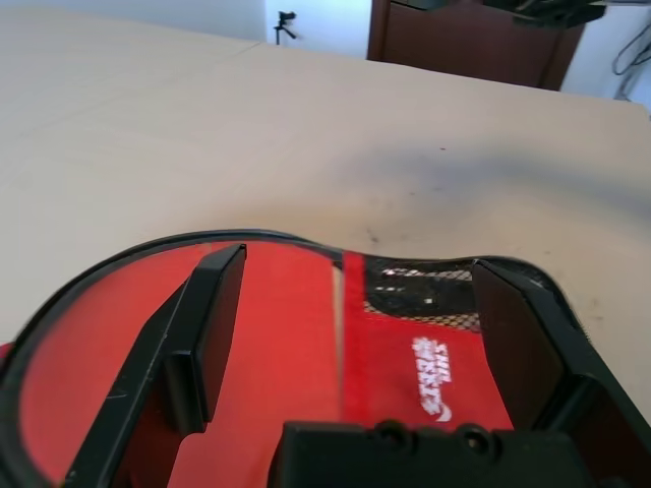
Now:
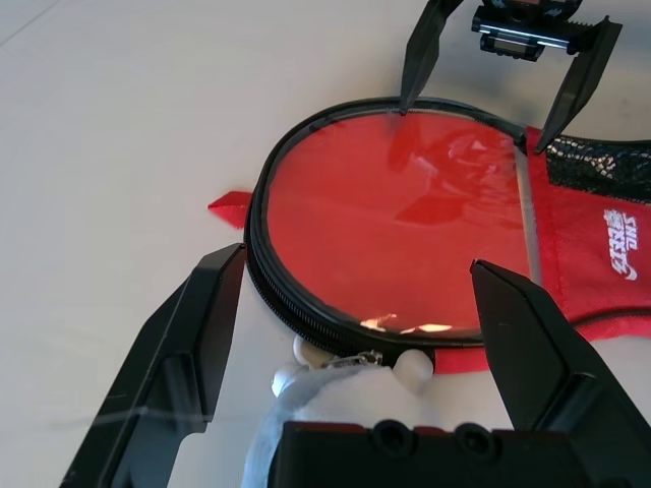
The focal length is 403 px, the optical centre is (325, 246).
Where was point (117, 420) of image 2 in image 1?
on the gripper
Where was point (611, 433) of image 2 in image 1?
on the gripper
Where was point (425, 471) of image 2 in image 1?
on the gripper
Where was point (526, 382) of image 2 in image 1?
on the gripper
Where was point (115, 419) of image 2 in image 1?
on the gripper
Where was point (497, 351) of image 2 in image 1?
on the gripper
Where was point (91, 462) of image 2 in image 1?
on the gripper
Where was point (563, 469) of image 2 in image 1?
on the gripper
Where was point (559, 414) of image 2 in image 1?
on the gripper
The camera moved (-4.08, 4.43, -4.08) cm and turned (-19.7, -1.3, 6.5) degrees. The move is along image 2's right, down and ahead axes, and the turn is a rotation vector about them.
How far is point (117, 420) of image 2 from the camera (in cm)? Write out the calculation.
Match in image 1: it moves with the camera, so can't triangulate
Estimated depth: about 6.4 cm
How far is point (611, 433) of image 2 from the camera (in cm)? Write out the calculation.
Match in image 1: it moves with the camera, so can't triangulate
Estimated depth: about 7.1 cm
